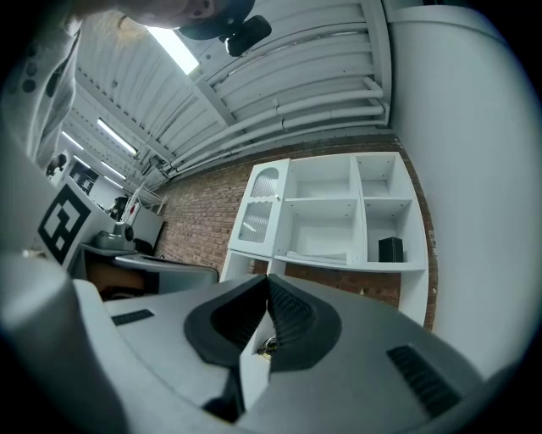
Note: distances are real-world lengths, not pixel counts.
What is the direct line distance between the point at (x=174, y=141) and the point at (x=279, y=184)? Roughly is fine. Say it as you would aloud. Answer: One hundred nine inches
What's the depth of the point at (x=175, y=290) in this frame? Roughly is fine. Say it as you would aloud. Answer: Three inches
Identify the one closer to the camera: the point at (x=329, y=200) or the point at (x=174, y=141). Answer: The point at (x=329, y=200)
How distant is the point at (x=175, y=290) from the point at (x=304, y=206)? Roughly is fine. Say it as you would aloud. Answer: Twenty-eight inches
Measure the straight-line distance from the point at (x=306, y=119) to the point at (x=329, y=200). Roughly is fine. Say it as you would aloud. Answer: Thirty-eight inches
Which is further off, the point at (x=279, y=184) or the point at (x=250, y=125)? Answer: The point at (x=250, y=125)
